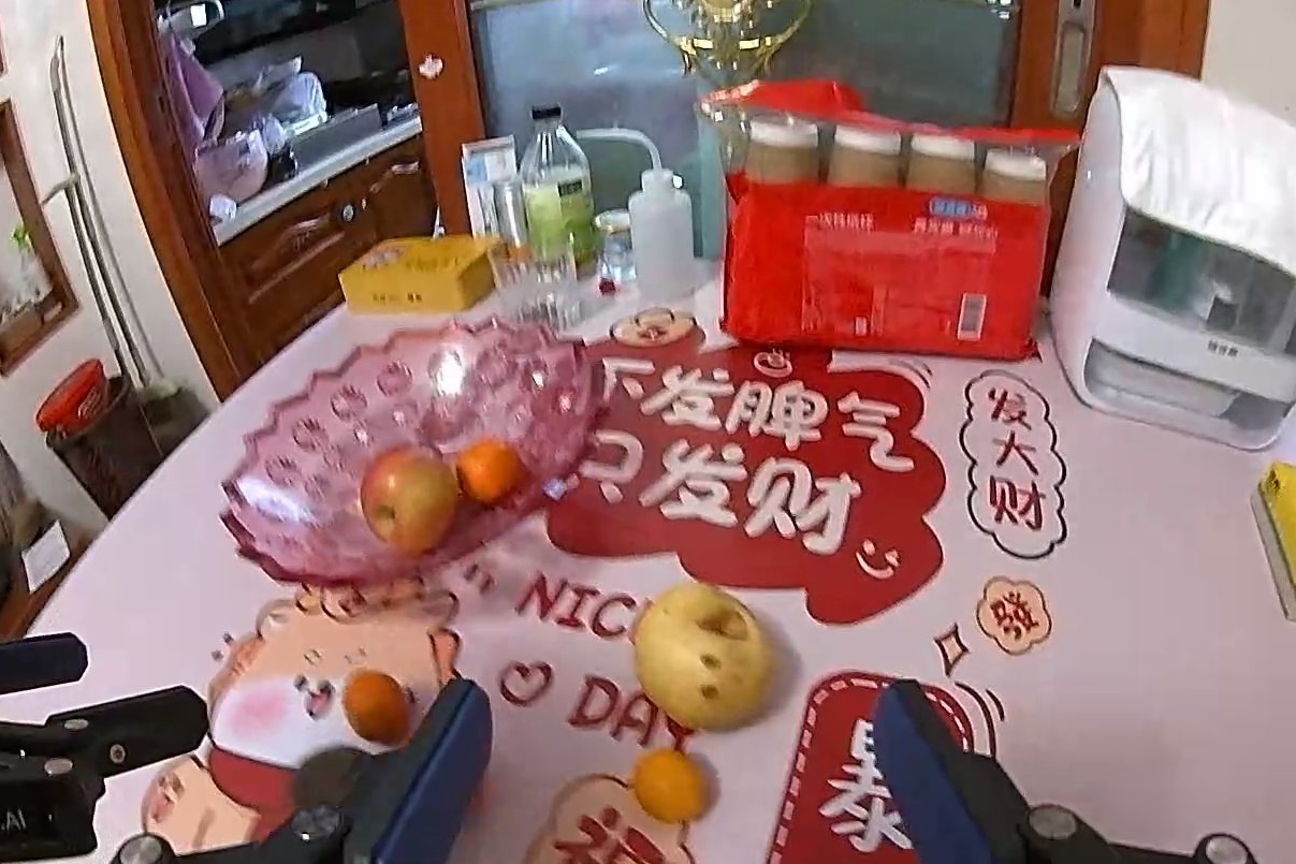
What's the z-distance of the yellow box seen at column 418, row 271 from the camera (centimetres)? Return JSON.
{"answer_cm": 64.0}

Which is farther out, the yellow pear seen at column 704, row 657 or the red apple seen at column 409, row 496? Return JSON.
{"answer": "red apple"}

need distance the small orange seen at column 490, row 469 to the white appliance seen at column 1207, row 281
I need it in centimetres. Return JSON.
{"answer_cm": 56.7}

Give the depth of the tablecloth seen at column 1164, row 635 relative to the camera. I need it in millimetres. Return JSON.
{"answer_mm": 336}

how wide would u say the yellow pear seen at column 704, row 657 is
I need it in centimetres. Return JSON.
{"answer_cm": 7.7}

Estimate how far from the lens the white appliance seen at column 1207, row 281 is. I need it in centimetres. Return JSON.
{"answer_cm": 37.2}

